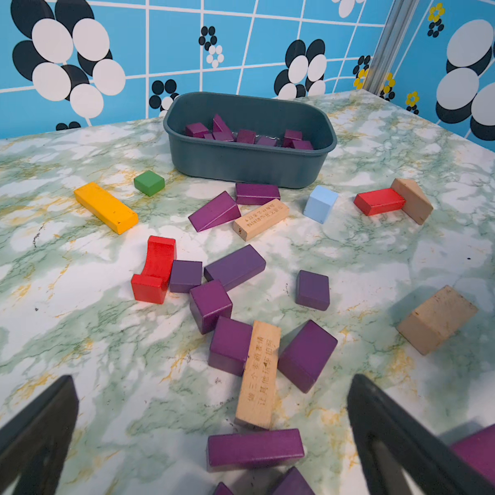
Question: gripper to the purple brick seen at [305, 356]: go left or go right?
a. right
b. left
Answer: a.

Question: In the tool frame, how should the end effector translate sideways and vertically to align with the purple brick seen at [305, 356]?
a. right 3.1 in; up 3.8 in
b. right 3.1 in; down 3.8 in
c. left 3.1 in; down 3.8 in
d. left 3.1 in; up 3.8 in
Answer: b.

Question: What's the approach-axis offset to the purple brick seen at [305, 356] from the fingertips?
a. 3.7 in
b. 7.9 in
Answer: a.

